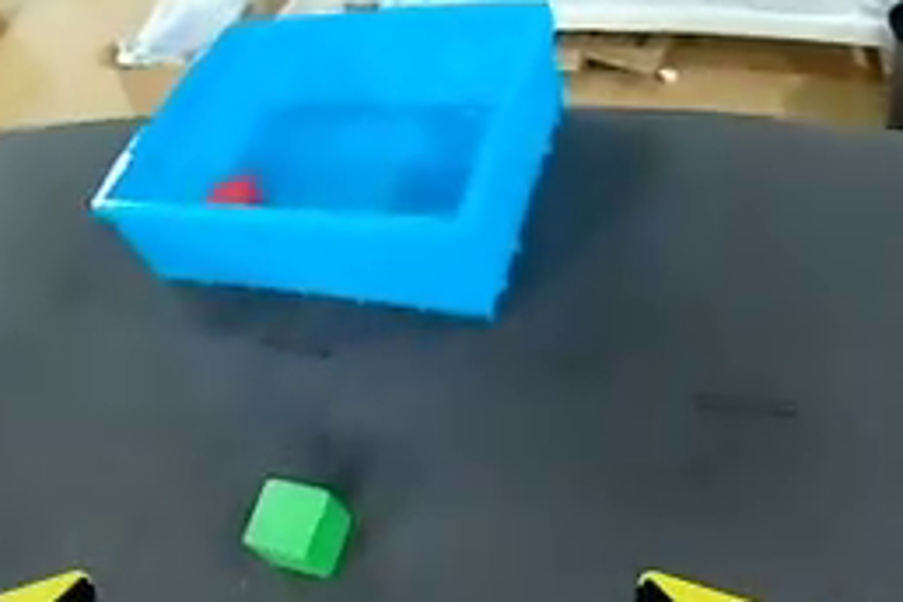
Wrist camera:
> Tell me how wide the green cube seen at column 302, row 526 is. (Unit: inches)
About 1.5 inches.
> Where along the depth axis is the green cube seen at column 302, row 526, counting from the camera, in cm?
Roughly 28.3 centimetres from the viewpoint.
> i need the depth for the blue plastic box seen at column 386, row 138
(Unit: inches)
17.4 inches, roughly.
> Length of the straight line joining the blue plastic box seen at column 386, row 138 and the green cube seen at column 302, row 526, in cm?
Close to 25.2 centimetres.
